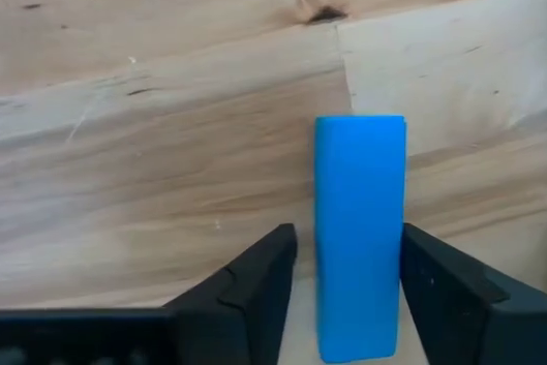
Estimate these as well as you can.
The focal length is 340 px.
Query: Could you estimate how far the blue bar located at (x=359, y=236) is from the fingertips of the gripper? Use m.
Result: 0.017 m in a straight line.
